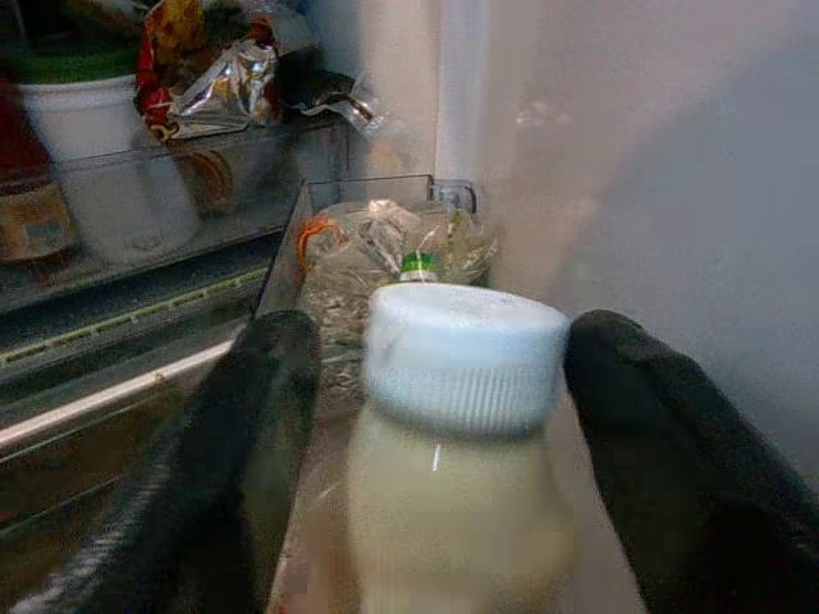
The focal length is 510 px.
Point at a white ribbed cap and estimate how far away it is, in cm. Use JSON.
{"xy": [460, 371], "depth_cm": 8.2}
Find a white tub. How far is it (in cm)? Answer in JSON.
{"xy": [109, 172], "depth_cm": 40.5}
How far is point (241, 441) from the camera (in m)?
0.06
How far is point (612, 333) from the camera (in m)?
0.09
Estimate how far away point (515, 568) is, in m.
0.08
